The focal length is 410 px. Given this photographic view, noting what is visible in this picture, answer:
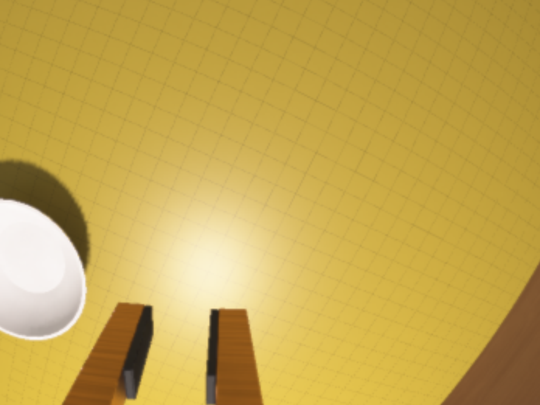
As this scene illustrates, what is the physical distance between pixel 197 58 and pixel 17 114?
16.3cm

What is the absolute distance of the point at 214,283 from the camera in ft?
1.20

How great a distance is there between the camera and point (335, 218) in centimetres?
36.0

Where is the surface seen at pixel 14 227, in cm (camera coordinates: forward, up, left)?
(32.6, -2.3, 23.2)

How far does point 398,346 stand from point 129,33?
0.40 meters

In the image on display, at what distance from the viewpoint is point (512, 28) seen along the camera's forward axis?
1.070 feet

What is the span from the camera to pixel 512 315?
1510 millimetres

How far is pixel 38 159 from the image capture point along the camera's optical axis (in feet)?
1.03

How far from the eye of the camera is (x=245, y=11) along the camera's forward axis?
0.989ft

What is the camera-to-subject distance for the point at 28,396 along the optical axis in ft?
1.27

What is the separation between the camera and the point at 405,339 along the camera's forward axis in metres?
0.41

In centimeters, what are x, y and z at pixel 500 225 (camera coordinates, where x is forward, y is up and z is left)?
(38.4, -2.4, -24.0)
